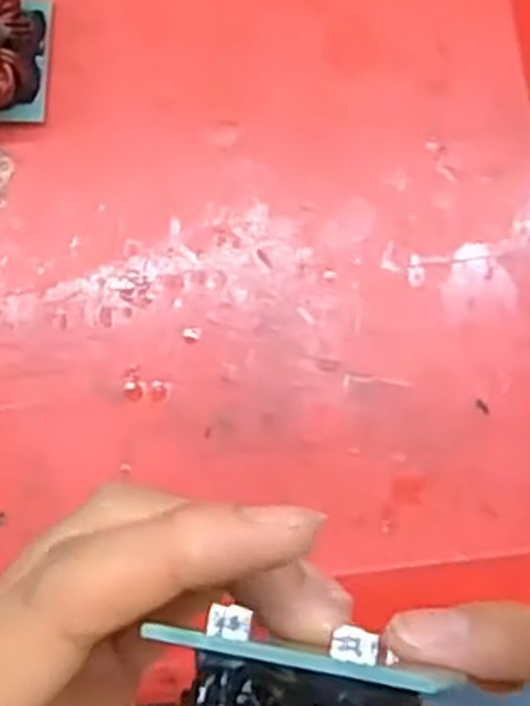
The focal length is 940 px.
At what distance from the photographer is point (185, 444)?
11.90 inches

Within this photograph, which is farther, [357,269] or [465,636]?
[357,269]

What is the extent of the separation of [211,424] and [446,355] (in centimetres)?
7.8

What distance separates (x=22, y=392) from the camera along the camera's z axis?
1.000ft

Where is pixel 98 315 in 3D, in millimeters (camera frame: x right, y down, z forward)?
(-55, -13, 308)

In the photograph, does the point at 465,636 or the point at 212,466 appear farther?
the point at 212,466

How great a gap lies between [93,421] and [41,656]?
15.8cm

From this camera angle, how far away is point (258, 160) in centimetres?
31.1

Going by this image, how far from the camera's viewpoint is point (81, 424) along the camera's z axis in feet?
0.994

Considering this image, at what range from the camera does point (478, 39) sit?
0.312m

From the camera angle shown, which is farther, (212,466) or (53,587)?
(212,466)

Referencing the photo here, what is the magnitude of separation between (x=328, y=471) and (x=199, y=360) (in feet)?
0.177

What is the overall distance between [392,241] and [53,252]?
11.3 centimetres

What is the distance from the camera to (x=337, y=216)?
309mm

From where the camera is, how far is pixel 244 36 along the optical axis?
31.7 cm

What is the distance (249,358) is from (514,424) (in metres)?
0.084

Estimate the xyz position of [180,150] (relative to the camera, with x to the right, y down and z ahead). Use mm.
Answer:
(-29, -69, 313)

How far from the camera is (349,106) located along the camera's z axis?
12.30 inches

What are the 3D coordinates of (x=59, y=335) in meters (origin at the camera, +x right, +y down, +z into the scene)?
(-0.067, -0.006, 0.308)

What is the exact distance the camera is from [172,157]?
0.313m

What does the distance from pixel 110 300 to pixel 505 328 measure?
12.8 centimetres
